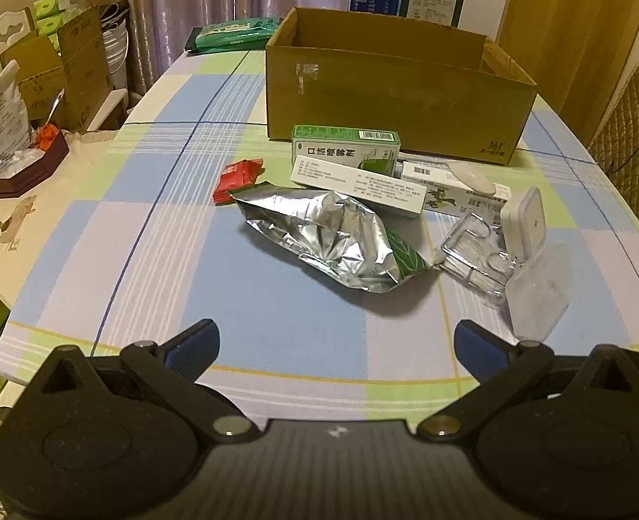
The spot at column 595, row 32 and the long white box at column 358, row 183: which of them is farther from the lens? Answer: spot at column 595, row 32
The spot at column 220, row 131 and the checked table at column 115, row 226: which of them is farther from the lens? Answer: spot at column 220, row 131
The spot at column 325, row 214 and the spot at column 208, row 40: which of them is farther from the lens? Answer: spot at column 208, row 40
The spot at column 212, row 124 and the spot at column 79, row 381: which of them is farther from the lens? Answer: spot at column 212, row 124
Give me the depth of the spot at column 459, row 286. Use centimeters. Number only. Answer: 31.4
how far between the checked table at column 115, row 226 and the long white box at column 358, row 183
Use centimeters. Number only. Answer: 24.9
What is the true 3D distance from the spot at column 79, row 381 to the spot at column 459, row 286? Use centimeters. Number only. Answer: 30.8
